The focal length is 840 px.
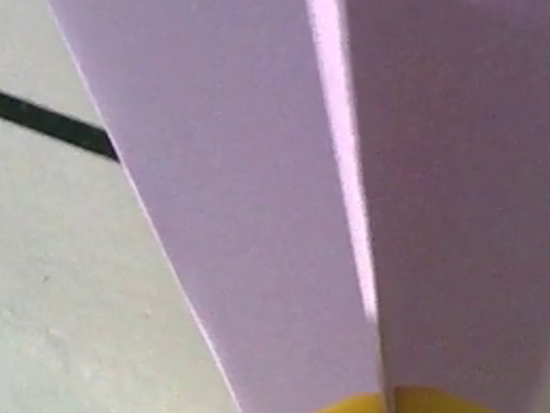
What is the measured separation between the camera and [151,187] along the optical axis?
123mm

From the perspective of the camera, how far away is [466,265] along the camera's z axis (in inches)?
4.34

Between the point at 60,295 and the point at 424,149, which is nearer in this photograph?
the point at 424,149

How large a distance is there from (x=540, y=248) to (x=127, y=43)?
0.211 feet

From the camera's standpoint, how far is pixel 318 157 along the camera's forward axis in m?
0.115

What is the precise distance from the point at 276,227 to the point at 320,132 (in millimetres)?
15

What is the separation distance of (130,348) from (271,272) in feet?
0.081

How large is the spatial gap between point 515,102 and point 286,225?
0.036m

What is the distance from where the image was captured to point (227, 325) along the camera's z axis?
0.123 metres

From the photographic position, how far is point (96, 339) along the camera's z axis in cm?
12.9

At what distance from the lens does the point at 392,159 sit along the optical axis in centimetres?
11.1

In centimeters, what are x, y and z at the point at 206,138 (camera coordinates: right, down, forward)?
(-1.0, -1.0, 12.0)

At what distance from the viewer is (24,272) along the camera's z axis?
0.130m

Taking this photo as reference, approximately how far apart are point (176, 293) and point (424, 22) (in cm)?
5.3

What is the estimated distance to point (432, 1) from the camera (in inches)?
4.18

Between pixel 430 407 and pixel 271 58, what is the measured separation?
0.053 meters

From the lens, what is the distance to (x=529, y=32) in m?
0.104

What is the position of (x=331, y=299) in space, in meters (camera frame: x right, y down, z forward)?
(0.008, 0.013, 0.118)

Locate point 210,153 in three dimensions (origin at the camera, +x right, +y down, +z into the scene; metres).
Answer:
(-0.009, -0.008, 0.120)
